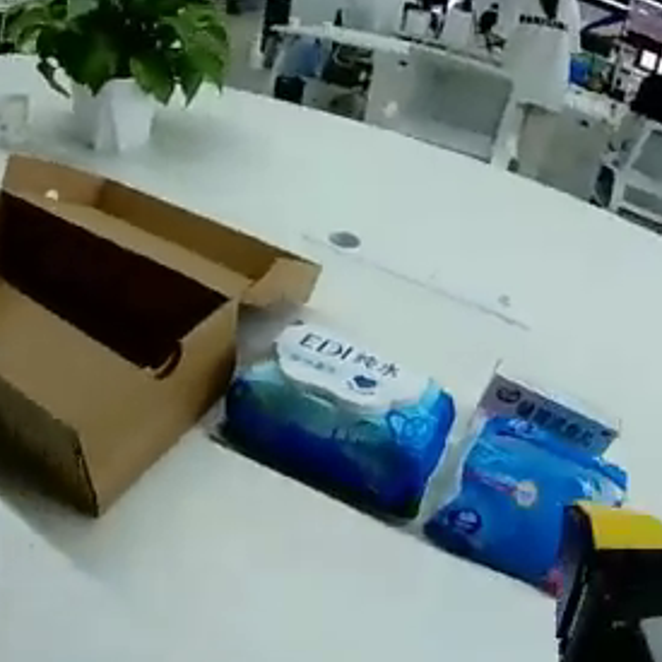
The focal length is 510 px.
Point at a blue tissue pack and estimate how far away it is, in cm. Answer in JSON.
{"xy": [328, 412], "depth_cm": 31.2}
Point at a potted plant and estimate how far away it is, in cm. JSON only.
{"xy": [136, 44], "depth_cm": 70.3}
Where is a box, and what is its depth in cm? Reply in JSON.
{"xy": [78, 299], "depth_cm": 44.0}
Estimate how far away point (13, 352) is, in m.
0.39
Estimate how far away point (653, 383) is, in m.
0.45
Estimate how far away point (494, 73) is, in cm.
163.1
